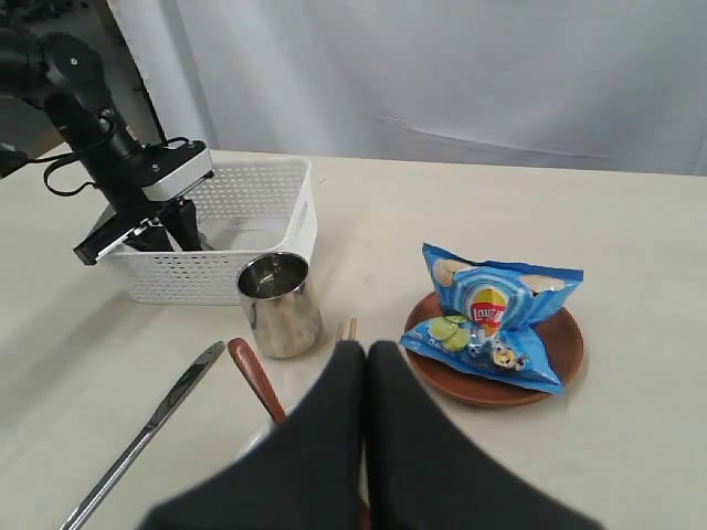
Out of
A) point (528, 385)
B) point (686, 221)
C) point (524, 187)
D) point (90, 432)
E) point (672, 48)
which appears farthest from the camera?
point (672, 48)

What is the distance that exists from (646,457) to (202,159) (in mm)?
455

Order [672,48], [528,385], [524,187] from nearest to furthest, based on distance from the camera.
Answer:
[528,385] < [524,187] < [672,48]

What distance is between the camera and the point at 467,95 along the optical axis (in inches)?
38.36

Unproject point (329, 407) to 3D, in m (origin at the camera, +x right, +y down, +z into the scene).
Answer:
(-0.004, 0.026, 0.086)

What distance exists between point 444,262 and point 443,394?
10.9 cm

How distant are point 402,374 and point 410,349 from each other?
377mm

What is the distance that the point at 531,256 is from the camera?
1.885 ft

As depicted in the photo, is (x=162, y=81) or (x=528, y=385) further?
(x=162, y=81)

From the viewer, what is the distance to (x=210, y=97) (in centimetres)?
111.0

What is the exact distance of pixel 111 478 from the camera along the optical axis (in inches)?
17.04

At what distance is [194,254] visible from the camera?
20.98 inches

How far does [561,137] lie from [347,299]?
23.12 inches

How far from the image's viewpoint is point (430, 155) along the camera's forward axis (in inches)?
42.44

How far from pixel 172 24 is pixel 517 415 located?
945 millimetres

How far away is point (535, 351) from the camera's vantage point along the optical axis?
0.430 m

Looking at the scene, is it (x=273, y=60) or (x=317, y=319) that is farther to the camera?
(x=273, y=60)

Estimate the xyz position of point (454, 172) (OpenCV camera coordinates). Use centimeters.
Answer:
(13.9, -9.5, 74.0)

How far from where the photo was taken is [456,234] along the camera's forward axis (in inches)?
24.57

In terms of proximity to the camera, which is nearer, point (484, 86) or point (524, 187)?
point (524, 187)

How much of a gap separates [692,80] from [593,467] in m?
0.673

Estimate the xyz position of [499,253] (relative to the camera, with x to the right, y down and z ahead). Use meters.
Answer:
(0.159, 0.011, 0.586)

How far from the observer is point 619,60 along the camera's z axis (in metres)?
0.840
